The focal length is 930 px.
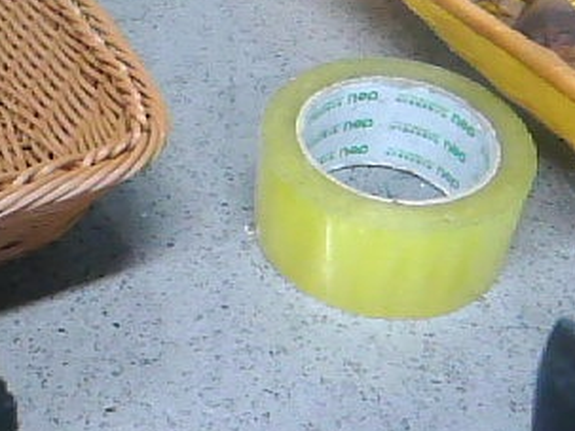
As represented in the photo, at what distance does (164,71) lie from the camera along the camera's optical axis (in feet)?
1.531

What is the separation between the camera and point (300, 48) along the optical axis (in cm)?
49.1

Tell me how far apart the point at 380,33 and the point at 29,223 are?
0.837 ft

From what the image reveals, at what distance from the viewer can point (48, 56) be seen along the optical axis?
1.290 feet

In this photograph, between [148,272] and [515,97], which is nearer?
[148,272]

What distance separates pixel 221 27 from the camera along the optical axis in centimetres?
49.9

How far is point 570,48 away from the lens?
445 millimetres

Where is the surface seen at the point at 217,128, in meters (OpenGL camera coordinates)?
(-0.033, 0.041, -0.437)

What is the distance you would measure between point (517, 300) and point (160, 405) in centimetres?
14.8

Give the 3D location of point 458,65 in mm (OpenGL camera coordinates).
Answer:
(90, 79, -491)

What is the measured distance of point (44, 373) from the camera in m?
0.328

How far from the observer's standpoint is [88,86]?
37.1 cm

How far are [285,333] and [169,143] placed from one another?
0.120 meters

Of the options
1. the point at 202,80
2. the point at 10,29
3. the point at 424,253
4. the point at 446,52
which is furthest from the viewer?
the point at 446,52

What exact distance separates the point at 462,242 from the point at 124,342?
0.128 m

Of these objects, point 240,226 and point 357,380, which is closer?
point 357,380

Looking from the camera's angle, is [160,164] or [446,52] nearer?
[160,164]

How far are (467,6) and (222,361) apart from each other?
193 mm

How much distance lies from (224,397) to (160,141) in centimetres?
9.3

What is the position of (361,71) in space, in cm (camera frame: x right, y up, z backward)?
(3.2, 6.2, -39.7)

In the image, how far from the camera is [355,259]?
341 millimetres

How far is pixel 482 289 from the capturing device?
1.209ft

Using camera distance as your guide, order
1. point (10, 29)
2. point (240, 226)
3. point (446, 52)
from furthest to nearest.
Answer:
1. point (446, 52)
2. point (10, 29)
3. point (240, 226)
